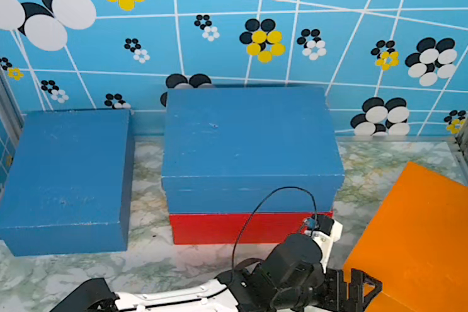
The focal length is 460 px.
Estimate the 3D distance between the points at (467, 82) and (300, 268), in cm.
78.9
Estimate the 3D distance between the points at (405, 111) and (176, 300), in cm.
90.8
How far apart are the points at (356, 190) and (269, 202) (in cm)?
44.4
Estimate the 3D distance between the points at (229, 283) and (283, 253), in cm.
8.3
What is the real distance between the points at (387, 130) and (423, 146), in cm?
10.4
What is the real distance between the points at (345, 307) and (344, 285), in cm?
3.2
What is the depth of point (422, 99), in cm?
117.4
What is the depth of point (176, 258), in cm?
99.5
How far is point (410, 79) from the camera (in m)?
1.12
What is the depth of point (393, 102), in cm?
118.1
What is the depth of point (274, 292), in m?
0.64
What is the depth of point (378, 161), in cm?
118.3
